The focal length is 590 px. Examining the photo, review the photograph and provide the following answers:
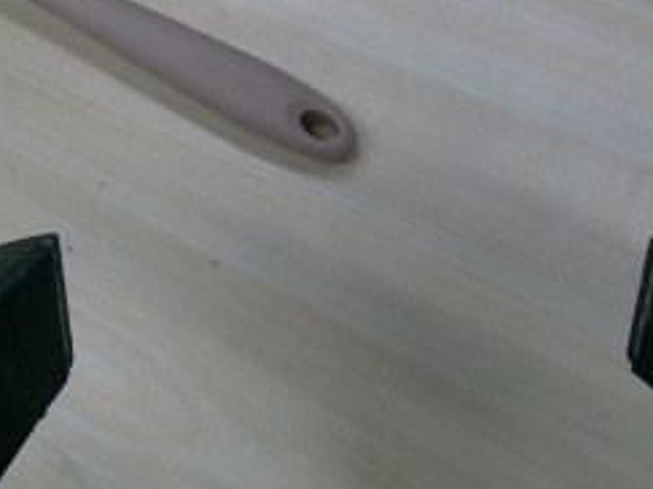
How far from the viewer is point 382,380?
17.1 centimetres

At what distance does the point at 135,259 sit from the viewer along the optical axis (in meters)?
0.185

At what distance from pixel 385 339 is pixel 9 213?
13.2 cm

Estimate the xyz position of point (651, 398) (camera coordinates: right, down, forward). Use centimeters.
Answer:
(8.7, 4.1, 16.3)

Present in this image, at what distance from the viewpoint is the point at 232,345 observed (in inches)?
6.97

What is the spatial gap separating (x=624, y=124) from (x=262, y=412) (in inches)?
5.43

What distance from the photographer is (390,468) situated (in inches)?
6.54

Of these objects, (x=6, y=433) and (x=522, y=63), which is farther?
(x=522, y=63)

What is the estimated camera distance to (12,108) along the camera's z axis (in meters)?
0.201

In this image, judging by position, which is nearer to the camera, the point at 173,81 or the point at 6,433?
the point at 6,433

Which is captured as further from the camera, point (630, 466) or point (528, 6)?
point (528, 6)

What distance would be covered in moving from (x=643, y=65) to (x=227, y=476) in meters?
0.175

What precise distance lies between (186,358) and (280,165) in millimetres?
67

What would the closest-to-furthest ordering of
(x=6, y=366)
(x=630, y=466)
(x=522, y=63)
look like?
(x=6, y=366)
(x=630, y=466)
(x=522, y=63)

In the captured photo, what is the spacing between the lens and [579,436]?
0.534ft

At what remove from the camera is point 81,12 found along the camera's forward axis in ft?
0.665

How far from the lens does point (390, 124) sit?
0.185m

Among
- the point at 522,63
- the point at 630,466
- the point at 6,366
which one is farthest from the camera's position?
the point at 522,63

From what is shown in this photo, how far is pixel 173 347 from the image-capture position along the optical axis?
7.03 inches

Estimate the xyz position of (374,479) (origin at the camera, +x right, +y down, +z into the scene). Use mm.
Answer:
(13, 65, 166)

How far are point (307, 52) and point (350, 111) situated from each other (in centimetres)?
2.6

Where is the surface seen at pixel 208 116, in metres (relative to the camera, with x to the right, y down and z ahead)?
(-0.040, -0.043, 0.192)

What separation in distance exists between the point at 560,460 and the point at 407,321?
2.13 inches
